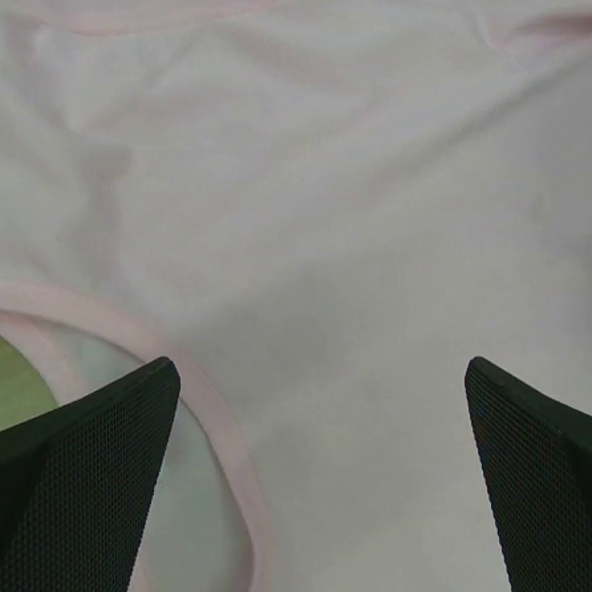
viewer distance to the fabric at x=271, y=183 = 26.3 centimetres
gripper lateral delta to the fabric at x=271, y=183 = Left: 2.9 centimetres
